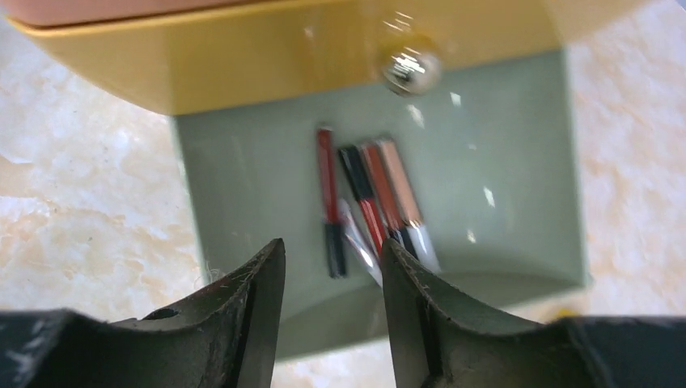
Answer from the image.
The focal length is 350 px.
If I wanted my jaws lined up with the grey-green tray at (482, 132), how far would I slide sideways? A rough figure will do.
Should be 10 cm to the right.
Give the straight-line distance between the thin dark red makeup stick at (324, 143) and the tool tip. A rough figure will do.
11 cm, roughly.
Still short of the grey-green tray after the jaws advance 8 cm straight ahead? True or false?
true
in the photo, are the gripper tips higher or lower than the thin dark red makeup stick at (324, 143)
The gripper tips are lower in the photo.
